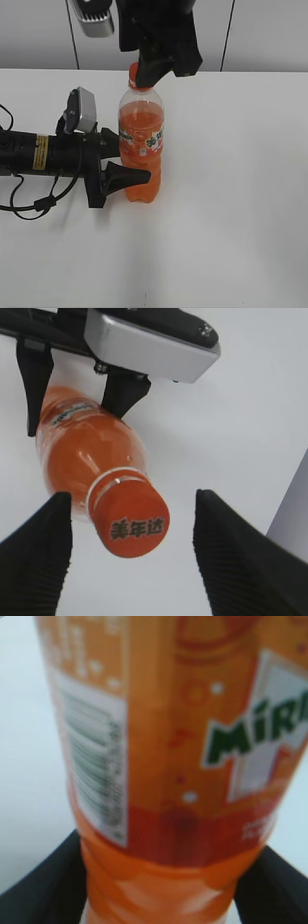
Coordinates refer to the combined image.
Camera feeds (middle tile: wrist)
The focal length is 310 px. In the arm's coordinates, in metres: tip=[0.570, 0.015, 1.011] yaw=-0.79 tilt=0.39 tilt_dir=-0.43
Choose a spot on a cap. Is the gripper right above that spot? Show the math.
Cap: pixel (133, 520)
Spot straight below the gripper: (135, 516)
Gap right in the image ≈ -0.001 m
Gap up in the image ≈ -0.001 m
Image right, in the arm's axes = (cos(yaw), sin(yaw)) = (cos(-0.79), sin(-0.79)) = (0.704, -0.710)
Image up, in the arm's axes = (-sin(yaw), cos(yaw)) = (0.710, 0.704)
Move = gap right × image right + gap up × image up = -0.001 × (0.704, -0.710) + (-0.001) × (0.710, 0.704) = (-0.001, 0.000) m
New position = tip + move = (0.570, 0.015) + (-0.001, 0.000) = (0.569, 0.015) m
Distance to move = √((-0.001)² + 0.000²) = 0.001 m
Lined up (within 0.02 m)? 0.001 < 0.02, so yes
